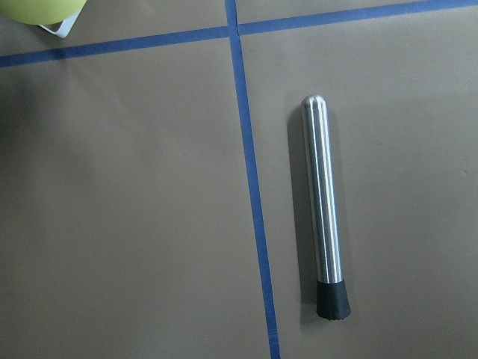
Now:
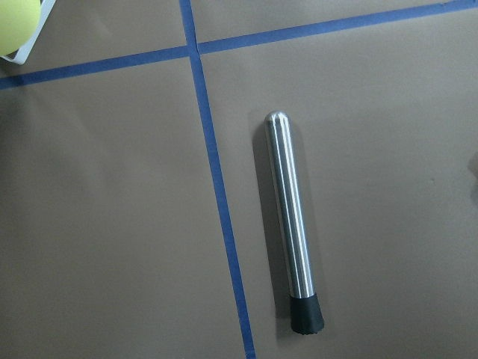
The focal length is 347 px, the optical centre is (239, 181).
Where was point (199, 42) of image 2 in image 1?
[239, 23]
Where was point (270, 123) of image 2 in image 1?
[307, 106]
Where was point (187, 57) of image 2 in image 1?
[227, 38]
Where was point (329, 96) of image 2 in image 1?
[367, 83]
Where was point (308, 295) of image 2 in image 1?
[335, 281]
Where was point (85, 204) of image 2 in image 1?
[118, 180]
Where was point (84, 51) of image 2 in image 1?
[125, 28]
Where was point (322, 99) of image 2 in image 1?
[359, 86]
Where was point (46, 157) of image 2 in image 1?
[83, 131]
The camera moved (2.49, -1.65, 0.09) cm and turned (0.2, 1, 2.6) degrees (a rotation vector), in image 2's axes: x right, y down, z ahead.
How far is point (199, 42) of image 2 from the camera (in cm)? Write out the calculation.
Match in image 1: (239, 23)
Lens distortion: small
Corrected for the turn = (239, 23) rotated by (-0.2, -1, -2.6) degrees = (226, 25)
Parallax in x = 226 − 199 = 27 px
Pixels from centre = 226 − 239 = -13 px
Depth = (focal length × move right − pixels from centre × move ahead) ÷ parallax = (347 × 2.49 − (-13) × 0.09) ÷ 27 = (864.03 − (-1.17)) ÷ 27 = 865.2 ÷ 27 = 32.0 cm
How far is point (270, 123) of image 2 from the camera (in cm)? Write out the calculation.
Match in image 1: (307, 106)
Lens distortion: small
Corrected for the turn = (307, 106) rotated by (-0.2, -1, -2.6) degrees = (297, 105)
Parallax in x = 297 − 270 = 27 px
Pixels from centre = 297 − 239 = 58 px
Depth = (focal length × move right − pixels from centre × move ahead) ÷ parallax = (347 × 2.49 − 58 × 0.09) ÷ 27 = (864.03 − 5.22) ÷ 27 = 858.81 ÷ 27 = 31.8 cm
